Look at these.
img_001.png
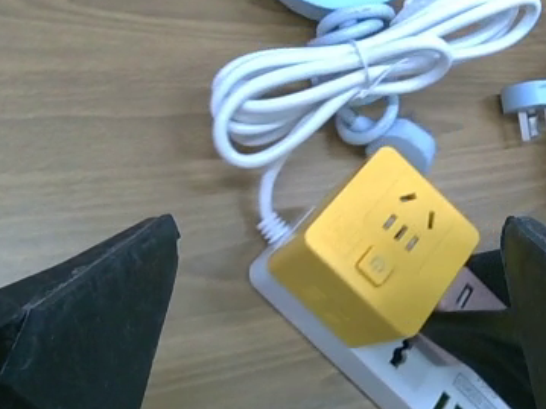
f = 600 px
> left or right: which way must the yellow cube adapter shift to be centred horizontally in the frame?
left
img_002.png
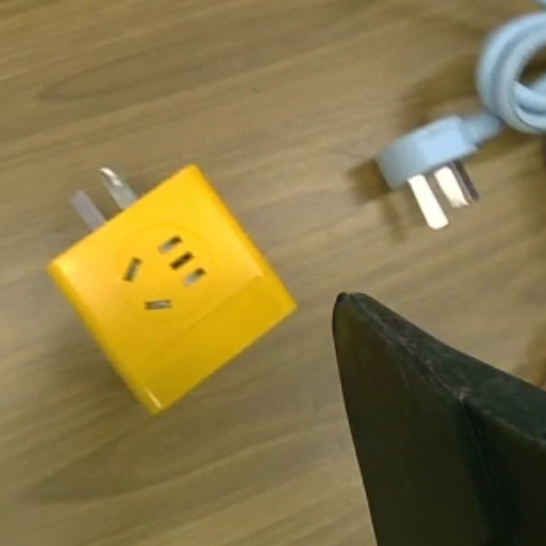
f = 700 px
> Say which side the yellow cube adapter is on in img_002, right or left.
left
